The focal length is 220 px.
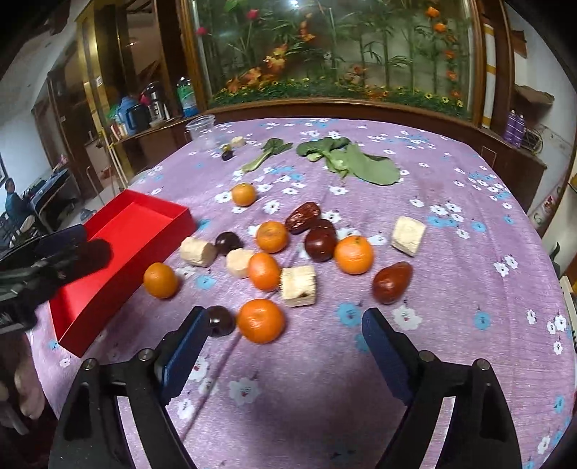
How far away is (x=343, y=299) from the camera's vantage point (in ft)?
0.601

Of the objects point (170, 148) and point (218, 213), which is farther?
point (170, 148)

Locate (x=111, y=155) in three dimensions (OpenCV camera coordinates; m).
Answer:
(-1.673, -0.904, 1.499)

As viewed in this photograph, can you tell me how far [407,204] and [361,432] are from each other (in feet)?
0.899

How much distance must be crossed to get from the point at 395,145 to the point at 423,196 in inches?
8.68

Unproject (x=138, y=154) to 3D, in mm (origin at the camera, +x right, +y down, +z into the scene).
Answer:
(-1482, -950, 1726)

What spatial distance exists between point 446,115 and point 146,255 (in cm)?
150.5

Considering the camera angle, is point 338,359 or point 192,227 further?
point 192,227

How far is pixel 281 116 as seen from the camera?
1176 mm

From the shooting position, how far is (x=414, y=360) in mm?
65

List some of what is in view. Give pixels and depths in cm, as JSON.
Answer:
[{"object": "purple tablecloth", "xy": [451, 289], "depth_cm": 17.1}, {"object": "greens", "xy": [346, 159], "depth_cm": 34.5}, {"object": "jar", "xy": [201, 130], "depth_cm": 46.7}]

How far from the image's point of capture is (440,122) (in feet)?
2.884

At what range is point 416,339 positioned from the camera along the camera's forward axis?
0.146 m

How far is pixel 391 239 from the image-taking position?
0.227m

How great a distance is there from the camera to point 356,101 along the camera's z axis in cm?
99.3

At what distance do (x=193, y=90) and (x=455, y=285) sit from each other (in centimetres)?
169.5

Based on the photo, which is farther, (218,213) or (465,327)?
(218,213)

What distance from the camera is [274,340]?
16.4cm
